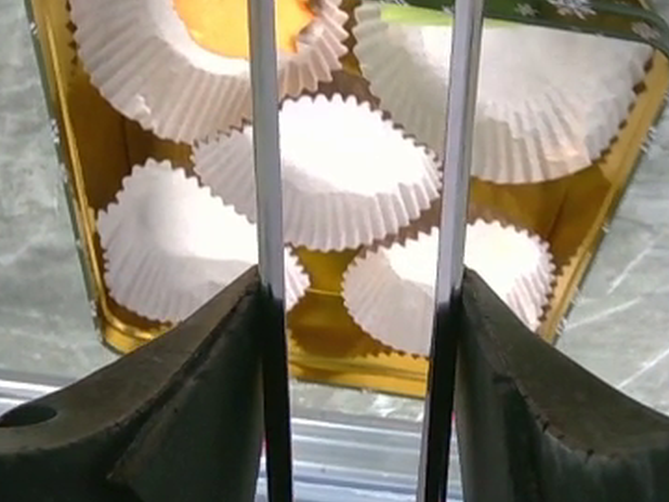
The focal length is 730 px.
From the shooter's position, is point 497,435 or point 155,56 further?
point 155,56

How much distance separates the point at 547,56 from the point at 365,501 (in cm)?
33.2

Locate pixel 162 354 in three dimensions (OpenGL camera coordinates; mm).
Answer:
(-23, -13, -100)

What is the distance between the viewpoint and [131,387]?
3.48 inches

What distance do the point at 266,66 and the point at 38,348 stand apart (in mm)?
323

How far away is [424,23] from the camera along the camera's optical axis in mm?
198

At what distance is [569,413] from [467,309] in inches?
1.66

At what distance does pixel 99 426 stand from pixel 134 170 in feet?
0.64

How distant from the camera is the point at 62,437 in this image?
0.07 meters

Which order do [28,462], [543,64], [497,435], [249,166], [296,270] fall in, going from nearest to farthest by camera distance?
[28,462] → [497,435] → [543,64] → [249,166] → [296,270]

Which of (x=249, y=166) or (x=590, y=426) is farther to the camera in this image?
(x=249, y=166)

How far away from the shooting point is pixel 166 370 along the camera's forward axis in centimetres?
9.4

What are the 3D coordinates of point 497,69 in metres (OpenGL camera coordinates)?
(0.054, 0.060, -0.235)

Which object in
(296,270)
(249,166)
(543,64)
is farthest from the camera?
(296,270)

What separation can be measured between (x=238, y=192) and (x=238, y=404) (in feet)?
0.53

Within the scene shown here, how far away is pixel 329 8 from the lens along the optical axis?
0.21 m

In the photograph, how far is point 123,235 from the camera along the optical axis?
0.888 feet

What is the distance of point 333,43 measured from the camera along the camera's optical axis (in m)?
0.22

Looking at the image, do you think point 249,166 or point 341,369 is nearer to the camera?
point 249,166

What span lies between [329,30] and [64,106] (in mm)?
81

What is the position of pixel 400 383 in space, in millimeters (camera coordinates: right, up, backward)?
(27, -52, -295)

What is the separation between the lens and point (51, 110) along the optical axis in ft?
0.70

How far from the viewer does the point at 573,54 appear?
22.0 centimetres
